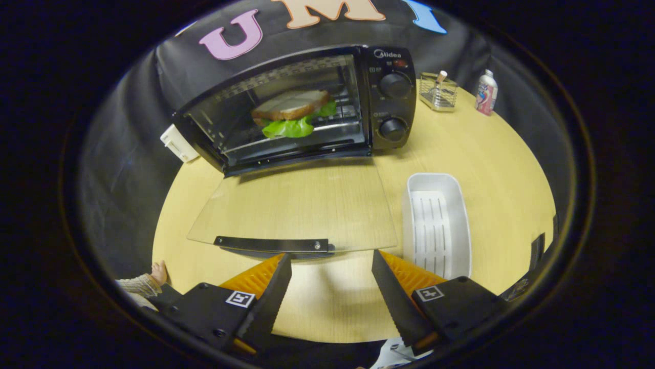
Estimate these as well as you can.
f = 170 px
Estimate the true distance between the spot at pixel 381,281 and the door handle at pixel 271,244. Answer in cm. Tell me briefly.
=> Around 12.9 cm, point to point.
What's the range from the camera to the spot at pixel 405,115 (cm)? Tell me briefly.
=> Depth: 19.2 cm.
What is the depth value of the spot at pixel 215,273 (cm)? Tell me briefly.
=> Roughly 20.6 cm from the viewpoint.
